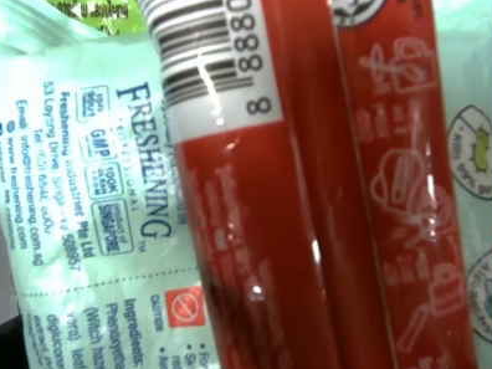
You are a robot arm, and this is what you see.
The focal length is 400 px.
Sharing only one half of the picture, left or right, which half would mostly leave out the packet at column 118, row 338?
right
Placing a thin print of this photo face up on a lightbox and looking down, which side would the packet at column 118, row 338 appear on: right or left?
left
